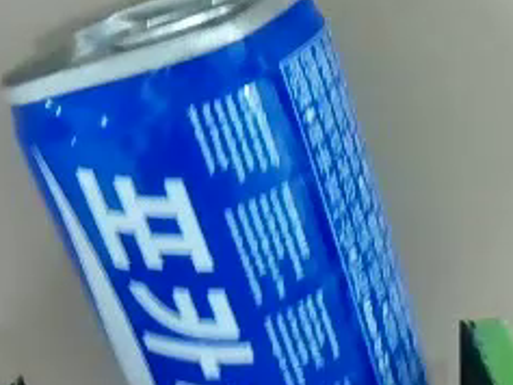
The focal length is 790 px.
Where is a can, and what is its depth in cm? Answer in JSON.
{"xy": [187, 130], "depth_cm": 10.0}
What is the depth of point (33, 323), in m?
0.160
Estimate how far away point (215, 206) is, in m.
0.102
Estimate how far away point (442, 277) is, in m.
0.166
